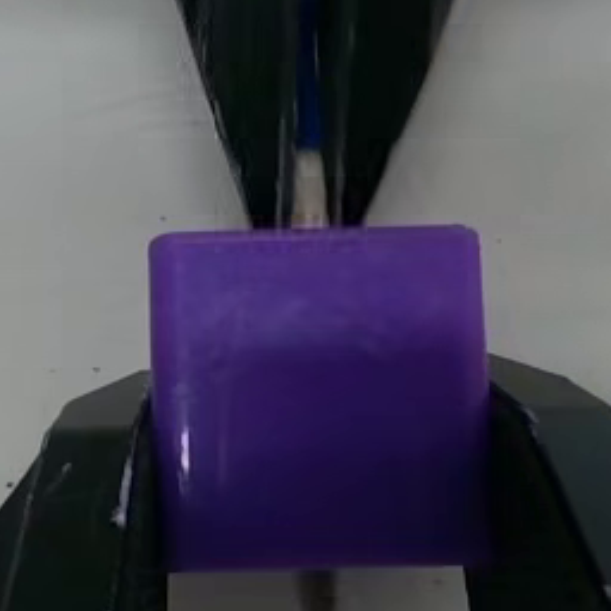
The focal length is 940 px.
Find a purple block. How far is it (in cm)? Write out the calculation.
Position in the image: (318, 354)
Endpoints: (154, 404), (488, 394)
Apparent size = sqrt((488 - 154)**2 + (404 - 394)**2) = 334 px
Physical size ~ 2.8 cm
Distance = focal length * physical size / apparent size = 940 * 2.8 / 334 = 7.9 cm
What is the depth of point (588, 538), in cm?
6.4
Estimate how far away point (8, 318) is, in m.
0.108
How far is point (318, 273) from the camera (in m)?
0.081
